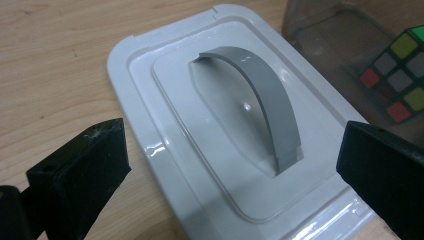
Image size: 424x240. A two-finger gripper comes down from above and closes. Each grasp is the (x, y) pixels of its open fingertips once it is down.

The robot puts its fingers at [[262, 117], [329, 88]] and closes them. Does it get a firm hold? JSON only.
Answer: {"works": false, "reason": "finger_hits_object"}

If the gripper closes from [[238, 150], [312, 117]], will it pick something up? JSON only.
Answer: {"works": true}

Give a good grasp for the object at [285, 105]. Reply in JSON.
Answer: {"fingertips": [[214, 114], [292, 86]]}

